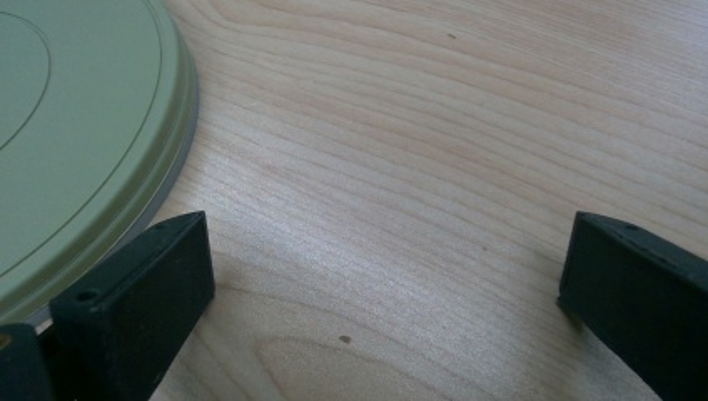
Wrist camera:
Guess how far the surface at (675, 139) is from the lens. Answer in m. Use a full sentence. The estimated depth of the surface at (675, 139) from the camera is 0.117 meters.
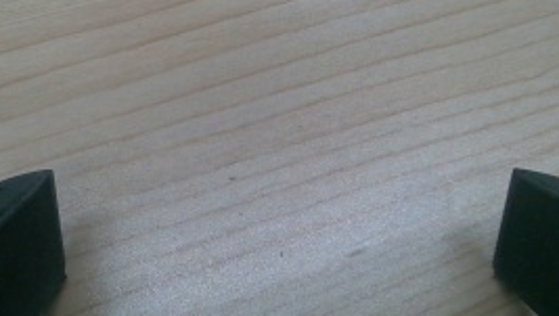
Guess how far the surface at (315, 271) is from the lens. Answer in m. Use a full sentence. The estimated depth of the surface at (315, 271) from the camera is 0.101 meters.
